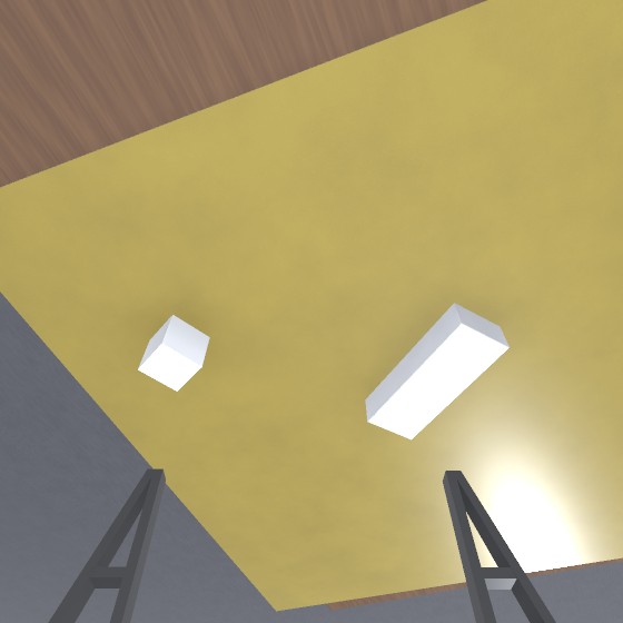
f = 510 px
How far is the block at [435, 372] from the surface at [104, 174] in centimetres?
Straight line: 23.6cm.

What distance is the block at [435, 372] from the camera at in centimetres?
Depth: 34.2cm.

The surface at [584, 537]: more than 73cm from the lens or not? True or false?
false

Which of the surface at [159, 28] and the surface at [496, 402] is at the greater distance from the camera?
The surface at [496, 402], I'd say.

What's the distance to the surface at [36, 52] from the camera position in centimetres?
25.1cm or so.

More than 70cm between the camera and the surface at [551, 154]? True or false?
false

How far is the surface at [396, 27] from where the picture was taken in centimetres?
It's about 24.3cm away.

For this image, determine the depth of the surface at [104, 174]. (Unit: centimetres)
28.6cm.

